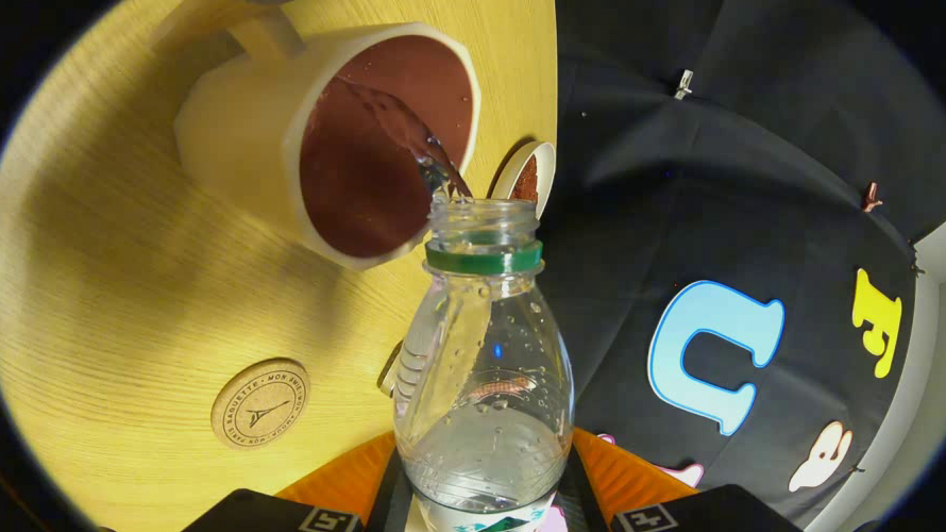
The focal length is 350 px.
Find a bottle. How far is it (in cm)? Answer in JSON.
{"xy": [484, 398], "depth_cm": 9.1}
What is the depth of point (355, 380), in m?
0.343
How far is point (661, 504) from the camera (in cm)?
6.8
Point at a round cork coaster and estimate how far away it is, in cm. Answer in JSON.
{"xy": [262, 398], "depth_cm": 21.4}
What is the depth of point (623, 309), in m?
0.589
